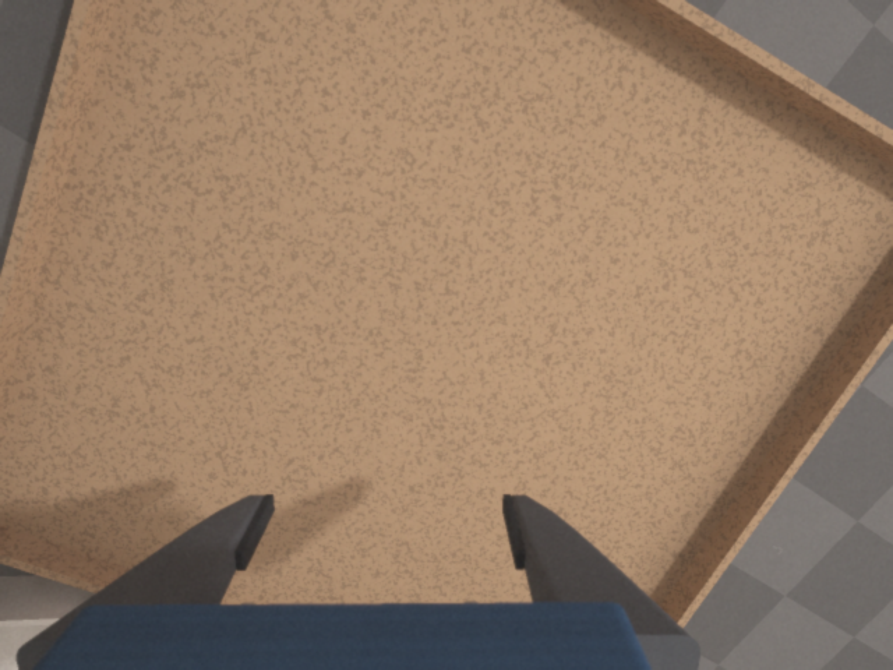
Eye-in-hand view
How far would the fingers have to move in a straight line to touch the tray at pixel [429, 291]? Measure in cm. 6.7 centimetres.
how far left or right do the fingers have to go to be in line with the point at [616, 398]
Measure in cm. 7.7 centimetres right.
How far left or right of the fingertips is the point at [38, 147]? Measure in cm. 9.5 centimetres left.
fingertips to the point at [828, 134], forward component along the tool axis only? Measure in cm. 4.7 centimetres.
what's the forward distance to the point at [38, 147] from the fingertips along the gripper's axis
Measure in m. 0.030 metres.
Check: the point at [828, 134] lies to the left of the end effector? Nope.
